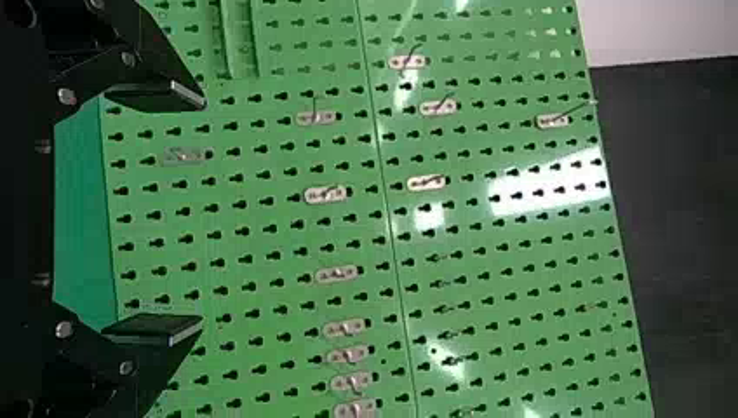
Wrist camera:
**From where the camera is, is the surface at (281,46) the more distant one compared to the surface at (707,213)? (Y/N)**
N

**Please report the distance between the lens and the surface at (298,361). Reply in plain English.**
About 69 cm.

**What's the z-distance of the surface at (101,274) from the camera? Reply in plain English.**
Around 63 cm.

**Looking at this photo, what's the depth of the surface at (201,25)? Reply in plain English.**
About 71 cm from the camera.

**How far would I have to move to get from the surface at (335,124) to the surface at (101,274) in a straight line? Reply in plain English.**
~49 cm

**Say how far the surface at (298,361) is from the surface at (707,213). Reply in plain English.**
They're about 185 cm apart.

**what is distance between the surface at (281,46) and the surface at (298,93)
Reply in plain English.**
Looks like 10 cm.

